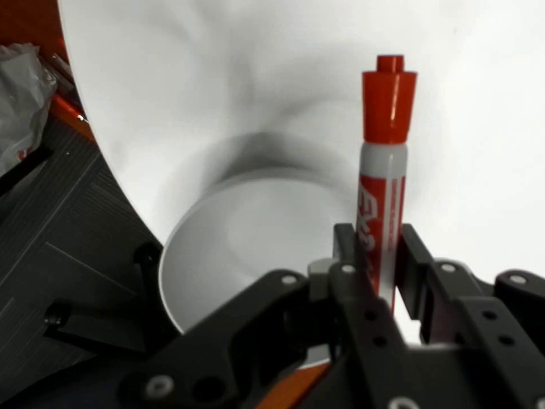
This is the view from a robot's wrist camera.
Which one's further back, the spot at pixel (309, 41) or the red-and-white cylindrical plastic marker at (382, 176)? Answer in JSON.
Answer:
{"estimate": "spot at pixel (309, 41)"}
What distance is the spot at pixel (361, 213) from the camera at, in millimetres? Answer in JSON.
Answer:
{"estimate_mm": 151}
Between the spot at pixel (496, 175) and the spot at pixel (2, 278), which is at greater depth? Answer in JSON.
Answer:
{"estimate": "spot at pixel (2, 278)"}
depth of the spot at pixel (76, 170)
Report lengths in millimetres. Answer in JSON.
Answer:
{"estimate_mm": 1139}
Need depth of the spot at pixel (467, 172) from the camera. Report lengths in millimetres. Answer in JSON.
Answer:
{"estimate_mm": 347}
Estimate how far from the lens the spot at pixel (134, 38) is. Report lengths in millimetres. Answer in JSON.
Answer:
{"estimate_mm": 287}
